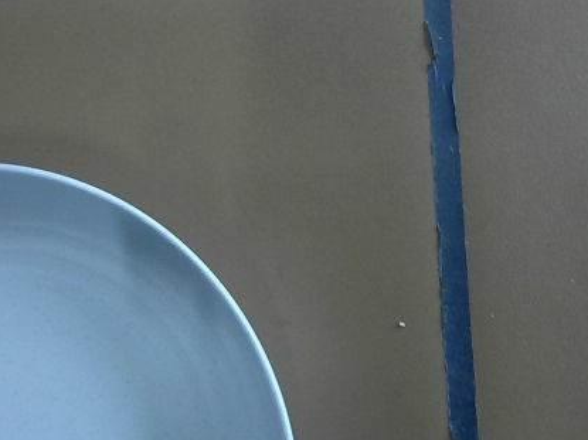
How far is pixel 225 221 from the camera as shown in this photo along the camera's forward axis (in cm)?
25.3

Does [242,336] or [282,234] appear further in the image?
[282,234]

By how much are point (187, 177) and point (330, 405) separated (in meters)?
0.102

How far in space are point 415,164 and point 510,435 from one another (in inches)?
4.11

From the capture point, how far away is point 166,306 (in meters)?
0.243

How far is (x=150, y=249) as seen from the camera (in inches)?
9.25

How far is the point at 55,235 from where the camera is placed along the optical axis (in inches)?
9.71

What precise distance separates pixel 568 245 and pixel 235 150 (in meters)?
0.129

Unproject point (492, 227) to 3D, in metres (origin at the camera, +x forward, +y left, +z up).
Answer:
(0.244, -0.074, -0.003)

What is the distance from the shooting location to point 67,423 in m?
0.253

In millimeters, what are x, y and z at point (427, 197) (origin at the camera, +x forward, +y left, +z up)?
(246, -50, 9)

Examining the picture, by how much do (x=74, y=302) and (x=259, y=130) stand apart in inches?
3.80

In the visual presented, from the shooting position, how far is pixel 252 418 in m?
0.233

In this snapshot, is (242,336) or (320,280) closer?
(242,336)

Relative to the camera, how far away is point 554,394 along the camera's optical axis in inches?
9.55

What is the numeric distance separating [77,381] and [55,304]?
3.0cm

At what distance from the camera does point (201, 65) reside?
0.832ft

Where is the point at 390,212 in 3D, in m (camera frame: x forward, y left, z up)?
(0.247, -0.036, 0.003)

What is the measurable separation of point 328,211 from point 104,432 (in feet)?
0.388

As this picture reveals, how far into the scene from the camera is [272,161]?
25.1cm
